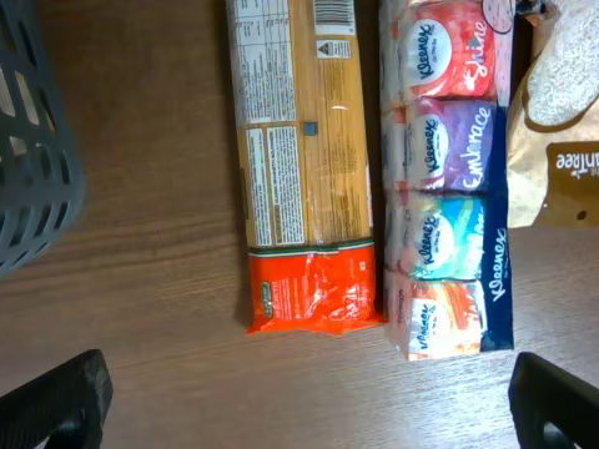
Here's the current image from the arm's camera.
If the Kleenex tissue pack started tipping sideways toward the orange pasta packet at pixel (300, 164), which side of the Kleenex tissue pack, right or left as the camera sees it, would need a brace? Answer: left
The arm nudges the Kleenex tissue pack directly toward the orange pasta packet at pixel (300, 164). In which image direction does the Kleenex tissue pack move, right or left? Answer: left
